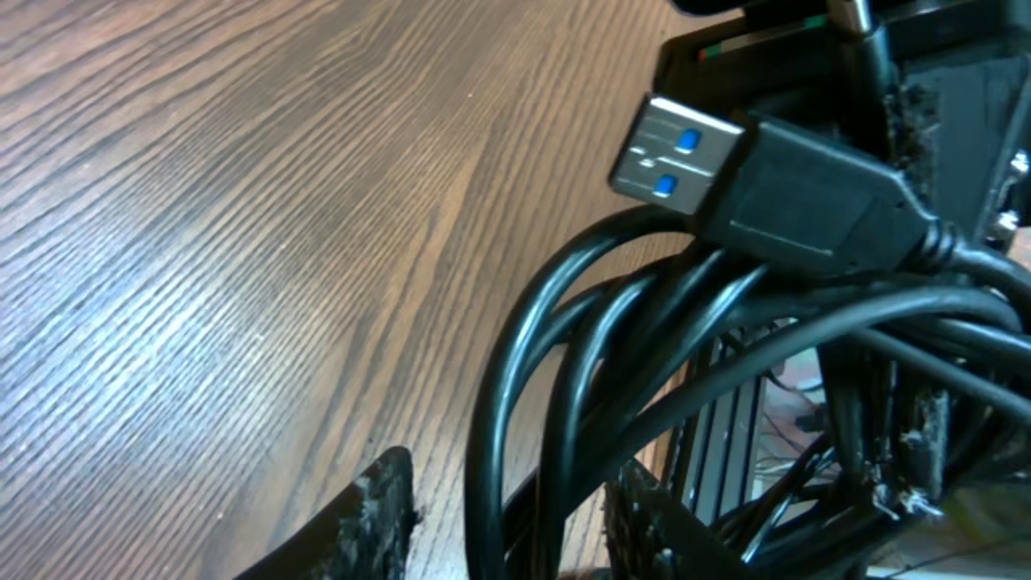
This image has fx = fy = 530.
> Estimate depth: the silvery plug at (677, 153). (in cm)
~9 cm
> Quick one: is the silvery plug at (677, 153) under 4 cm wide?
Yes
